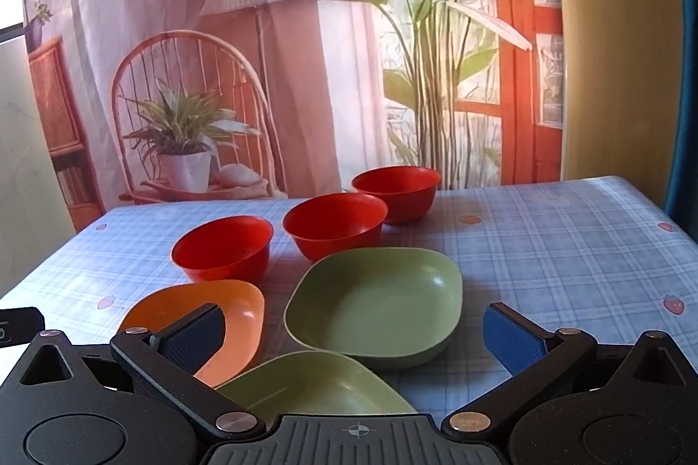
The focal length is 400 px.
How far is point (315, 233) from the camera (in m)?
0.48
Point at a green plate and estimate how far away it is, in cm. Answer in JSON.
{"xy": [386, 307], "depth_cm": 36.3}
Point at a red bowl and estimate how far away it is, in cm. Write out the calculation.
Pixel: (329, 223)
Endpoints: (291, 235), (387, 210)
Size in pixels = sqrt((387 - 291)**2 + (235 - 210)**2) = 99 px
Actual size ~ 11.3 cm
Distance = focal length * actual size / size in pixels = 400 * 11.3 / 99 = 45.7 cm
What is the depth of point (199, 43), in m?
0.66
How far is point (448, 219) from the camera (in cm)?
51.6
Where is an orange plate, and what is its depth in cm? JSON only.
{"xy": [241, 300], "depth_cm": 36.6}
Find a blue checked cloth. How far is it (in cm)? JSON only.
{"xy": [586, 254], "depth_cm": 39.6}
